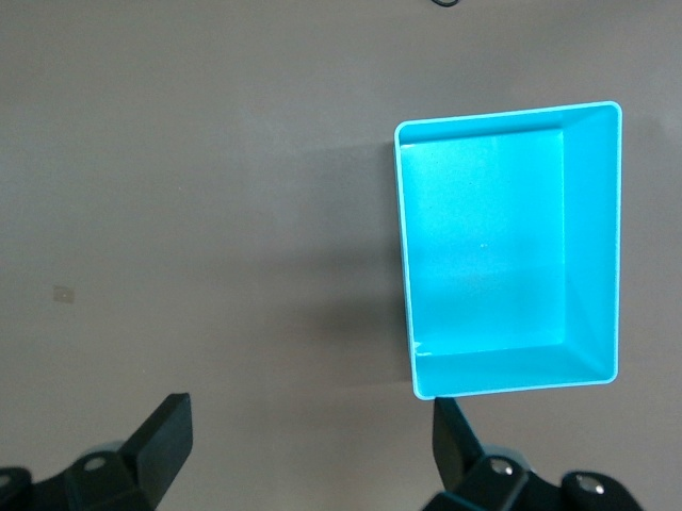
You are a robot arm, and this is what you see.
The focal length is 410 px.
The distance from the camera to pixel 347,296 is 0.563 m.
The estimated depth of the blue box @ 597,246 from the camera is 0.484 m.
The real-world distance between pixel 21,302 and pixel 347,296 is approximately 0.453 m.
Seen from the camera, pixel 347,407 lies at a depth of 0.586 m.
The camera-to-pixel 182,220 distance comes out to 0.550 m.
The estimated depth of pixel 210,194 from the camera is 0.545 m.
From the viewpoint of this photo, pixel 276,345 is 0.574 m away.
